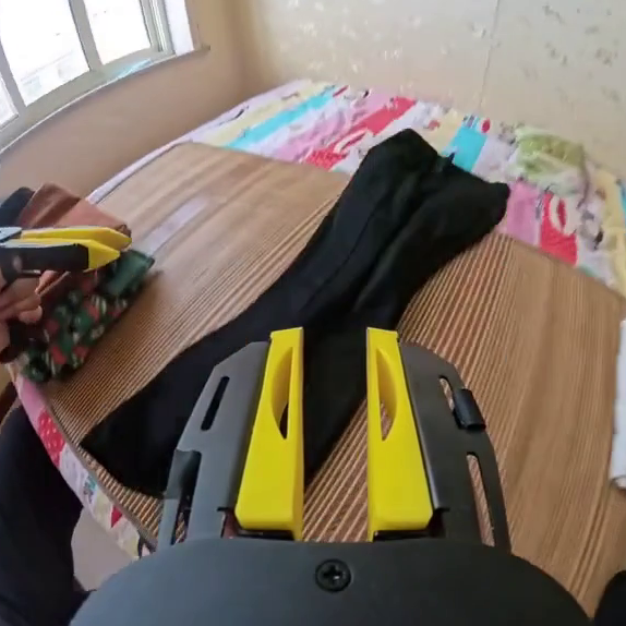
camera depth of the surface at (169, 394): 37.2 cm
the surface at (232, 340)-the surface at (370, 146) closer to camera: The surface at (232, 340)
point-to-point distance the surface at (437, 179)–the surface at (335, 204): 24.0 cm
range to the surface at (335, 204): 57.3 cm
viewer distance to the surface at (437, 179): 60.1 cm
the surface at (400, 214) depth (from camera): 51.8 cm
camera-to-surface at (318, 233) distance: 52.6 cm
